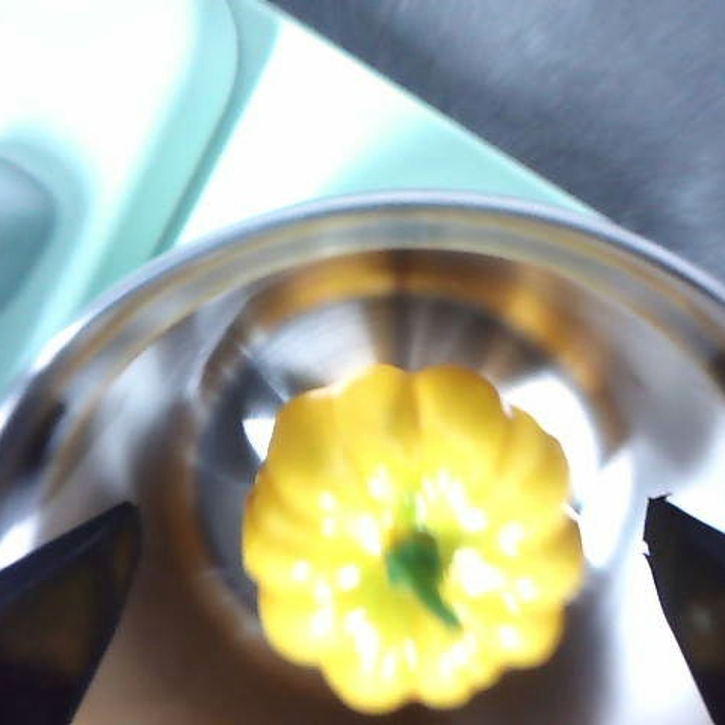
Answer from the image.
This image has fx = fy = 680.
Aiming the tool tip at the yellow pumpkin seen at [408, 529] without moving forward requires 0 centimetres to the right and 1 centimetre down.
